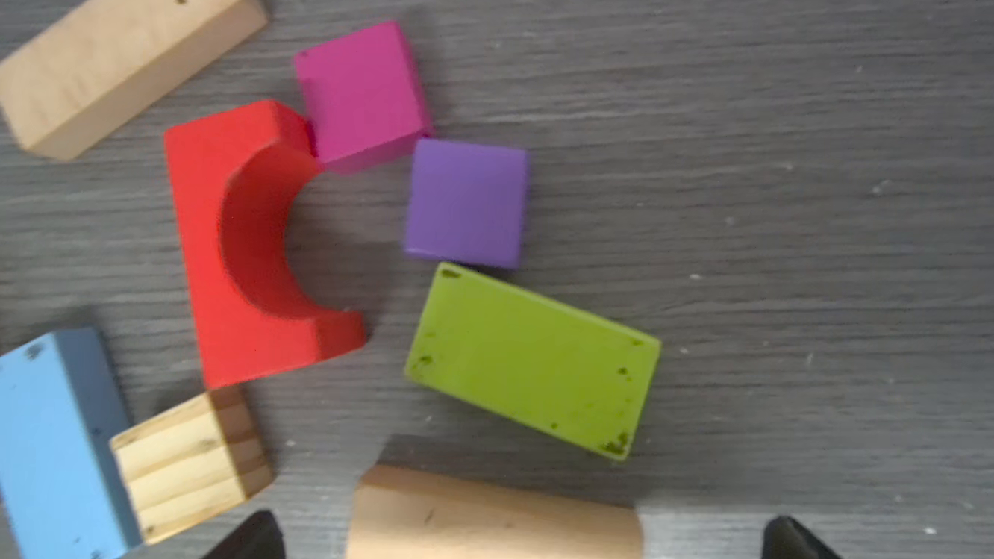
Trimming the picture from its right side, which would disappear sooner: the short tan plank at (494, 551) or the blue block at (48, 454)? the short tan plank
Which side of the photo is the grained tan cube at (192, 461) on, left or right? left
After turning the printed photo 180 degrees, which side of the grained tan cube at (192, 461) is the lime block at (533, 368) on, left or right? left
Is the purple cube at (466, 202)'s center x pixel coordinate greater than the slanted tan plank at (124, 38)'s? yes
Listing the short tan plank at (494, 551) and the red arch by position from left to right, someone accidentally reversed the order. Which ended up last, the short tan plank at (494, 551) or the red arch? the red arch
Which side of the red arch, left or right in the camera view, faces away from the purple cube at (466, 202)? left
